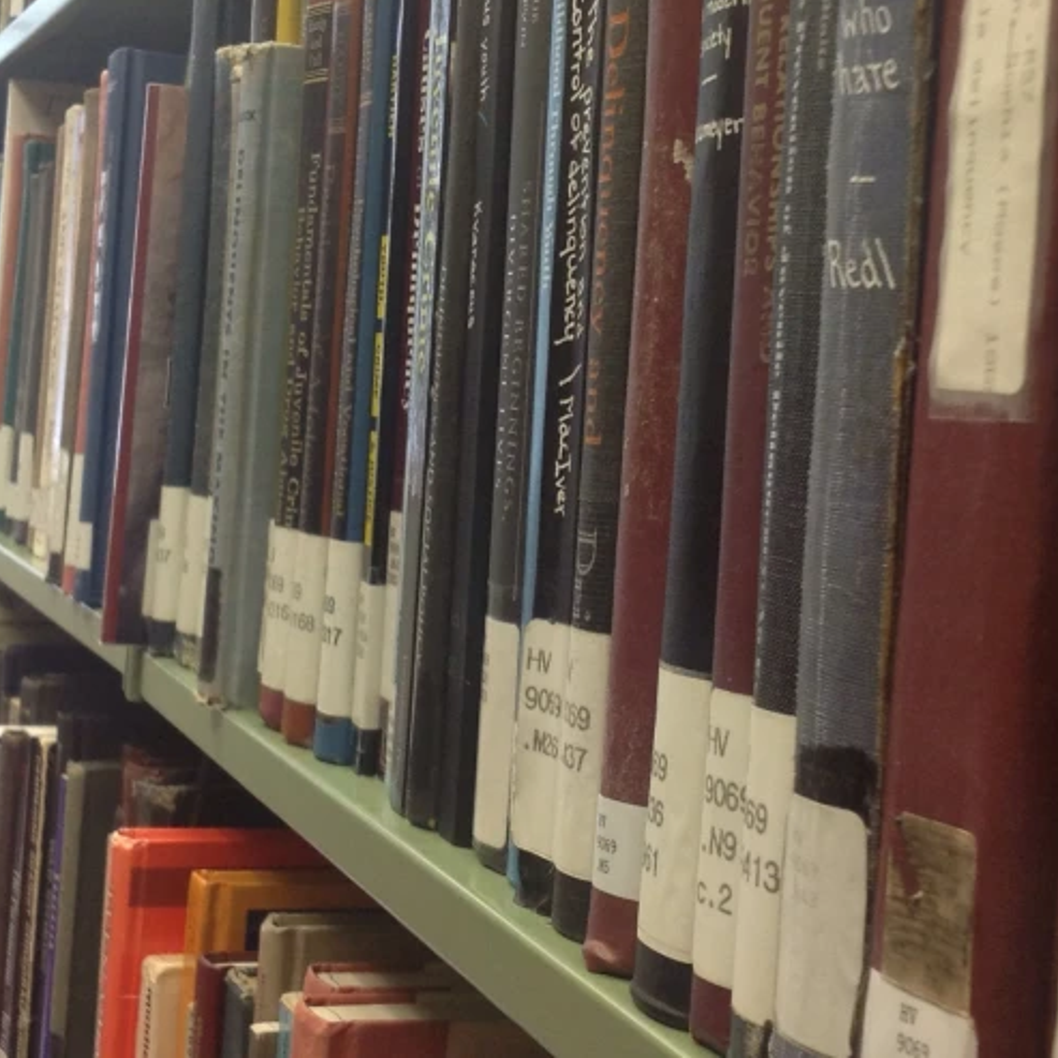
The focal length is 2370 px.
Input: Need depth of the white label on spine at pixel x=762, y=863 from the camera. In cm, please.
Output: 48.9 centimetres.
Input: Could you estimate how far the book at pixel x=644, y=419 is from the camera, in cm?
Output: 53.7 centimetres.
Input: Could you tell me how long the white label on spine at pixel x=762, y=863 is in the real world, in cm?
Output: 6.5 centimetres.
